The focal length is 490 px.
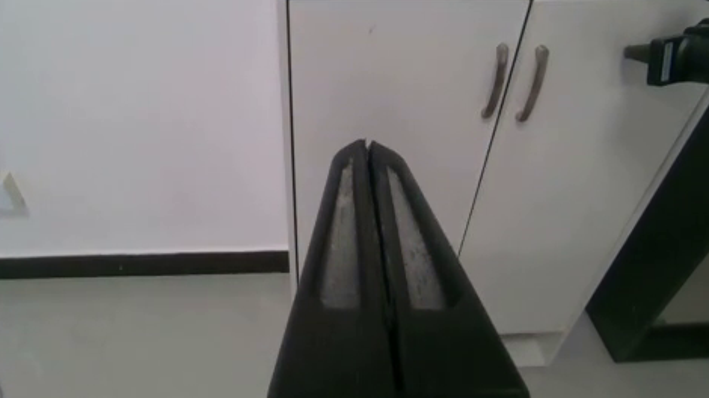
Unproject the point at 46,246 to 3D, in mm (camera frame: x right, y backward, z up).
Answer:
(-653, -1014, -101)

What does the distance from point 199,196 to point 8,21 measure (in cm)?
42.8

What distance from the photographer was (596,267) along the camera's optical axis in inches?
31.20

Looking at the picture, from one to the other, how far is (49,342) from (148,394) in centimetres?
24.8

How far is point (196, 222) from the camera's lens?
1011 mm

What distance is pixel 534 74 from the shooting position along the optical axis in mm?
537

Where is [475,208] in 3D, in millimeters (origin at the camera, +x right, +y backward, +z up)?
(161, -676, -13)

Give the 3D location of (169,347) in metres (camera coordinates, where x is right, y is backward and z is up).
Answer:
(-0.374, -0.992, -0.300)

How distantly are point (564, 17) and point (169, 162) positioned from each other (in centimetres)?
69.1

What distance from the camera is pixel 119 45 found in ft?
2.422

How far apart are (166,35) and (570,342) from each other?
0.973 m

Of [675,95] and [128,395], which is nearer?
[675,95]

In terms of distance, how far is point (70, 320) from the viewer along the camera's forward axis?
3.326 ft

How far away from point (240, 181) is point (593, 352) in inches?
31.33

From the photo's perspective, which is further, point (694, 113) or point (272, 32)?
point (272, 32)

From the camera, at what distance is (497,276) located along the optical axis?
2.582ft

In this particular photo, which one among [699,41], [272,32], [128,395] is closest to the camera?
[699,41]

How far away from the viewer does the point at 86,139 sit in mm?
846

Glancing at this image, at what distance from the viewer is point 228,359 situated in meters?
0.984

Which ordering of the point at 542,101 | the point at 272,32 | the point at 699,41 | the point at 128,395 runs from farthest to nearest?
the point at 128,395 → the point at 272,32 → the point at 542,101 → the point at 699,41

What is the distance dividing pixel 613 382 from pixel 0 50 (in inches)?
49.17

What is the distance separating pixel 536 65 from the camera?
531mm

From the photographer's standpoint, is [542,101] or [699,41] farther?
[542,101]
